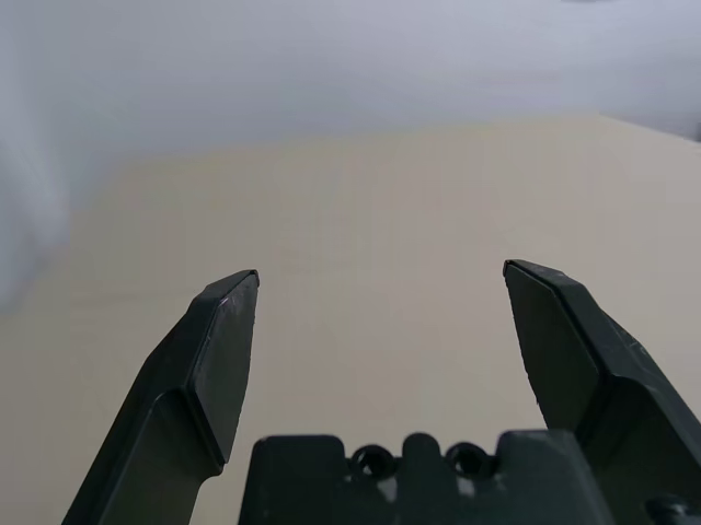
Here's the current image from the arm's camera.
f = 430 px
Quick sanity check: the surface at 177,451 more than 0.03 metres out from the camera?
Yes
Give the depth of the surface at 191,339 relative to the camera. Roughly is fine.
9 centimetres
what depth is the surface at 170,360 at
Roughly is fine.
8 centimetres
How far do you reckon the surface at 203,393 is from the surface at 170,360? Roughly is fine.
1 centimetre
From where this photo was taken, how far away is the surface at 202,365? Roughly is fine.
8 centimetres
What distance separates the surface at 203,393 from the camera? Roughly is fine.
8 centimetres
